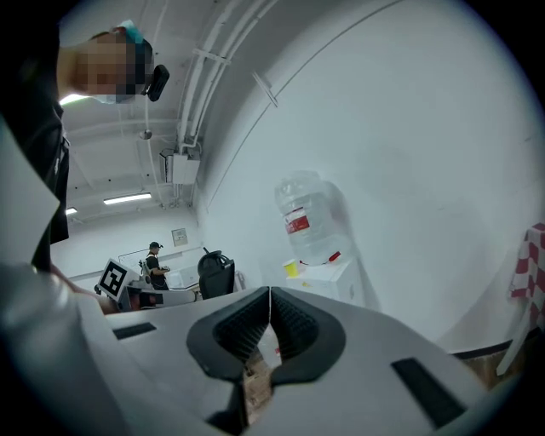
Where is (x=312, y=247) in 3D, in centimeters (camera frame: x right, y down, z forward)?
(18.2, 11.5, 57.6)

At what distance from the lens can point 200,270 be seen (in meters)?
0.81

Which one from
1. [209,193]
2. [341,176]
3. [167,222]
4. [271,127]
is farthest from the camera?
[167,222]

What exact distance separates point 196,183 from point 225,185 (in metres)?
1.81

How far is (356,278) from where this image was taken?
558 millimetres

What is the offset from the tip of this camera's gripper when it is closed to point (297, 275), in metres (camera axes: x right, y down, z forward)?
(0.131, 0.210, 0.500)

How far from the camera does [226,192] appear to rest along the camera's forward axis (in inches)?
68.33

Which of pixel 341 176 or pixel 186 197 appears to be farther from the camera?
pixel 186 197

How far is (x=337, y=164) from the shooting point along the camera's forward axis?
24.27 inches

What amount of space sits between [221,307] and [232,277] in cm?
119.8

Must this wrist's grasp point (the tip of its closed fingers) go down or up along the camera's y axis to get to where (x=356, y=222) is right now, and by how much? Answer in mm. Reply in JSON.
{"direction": "up", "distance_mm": 53}

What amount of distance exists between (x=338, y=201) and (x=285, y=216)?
30.7 cm

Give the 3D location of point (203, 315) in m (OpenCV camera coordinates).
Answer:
(-0.041, 0.055, 0.061)

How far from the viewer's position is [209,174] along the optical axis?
7.477 ft

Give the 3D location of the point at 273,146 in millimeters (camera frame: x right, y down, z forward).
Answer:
(8, -612, 937)

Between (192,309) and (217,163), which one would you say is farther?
(217,163)

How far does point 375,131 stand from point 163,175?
3204 millimetres

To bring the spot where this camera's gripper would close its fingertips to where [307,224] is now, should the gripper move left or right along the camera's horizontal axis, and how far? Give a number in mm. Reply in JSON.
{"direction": "right", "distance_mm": 164}

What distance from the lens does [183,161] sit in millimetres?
1891

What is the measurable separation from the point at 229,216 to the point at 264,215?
82.7cm

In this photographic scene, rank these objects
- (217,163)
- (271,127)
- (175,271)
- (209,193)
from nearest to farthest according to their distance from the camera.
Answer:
(271,127) → (175,271) → (217,163) → (209,193)

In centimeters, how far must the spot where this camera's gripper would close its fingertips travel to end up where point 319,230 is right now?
50.2

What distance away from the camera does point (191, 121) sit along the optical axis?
1279mm

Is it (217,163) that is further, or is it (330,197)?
(217,163)

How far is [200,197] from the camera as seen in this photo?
302.0 centimetres

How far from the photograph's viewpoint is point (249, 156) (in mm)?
1195

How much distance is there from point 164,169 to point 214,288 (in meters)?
2.42
